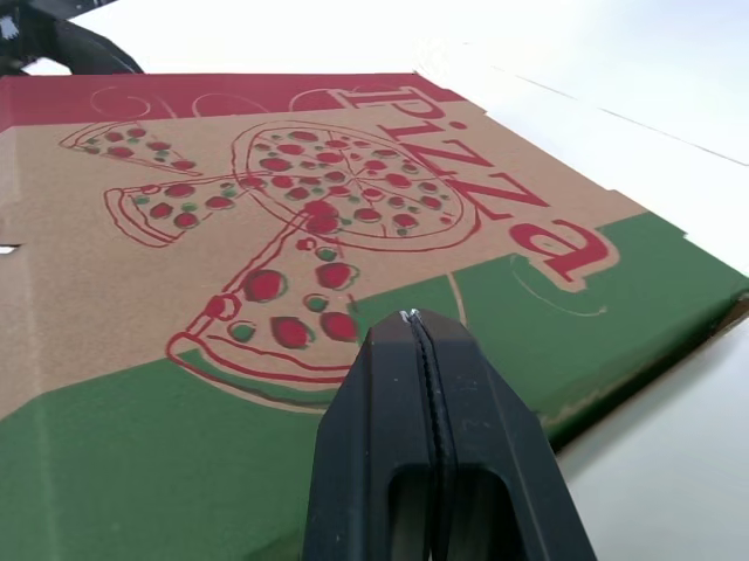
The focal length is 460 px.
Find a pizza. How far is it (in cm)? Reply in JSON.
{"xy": [365, 198], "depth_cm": 17.1}
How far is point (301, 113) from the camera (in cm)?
21.7
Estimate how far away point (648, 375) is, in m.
0.163
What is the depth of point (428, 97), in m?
0.260
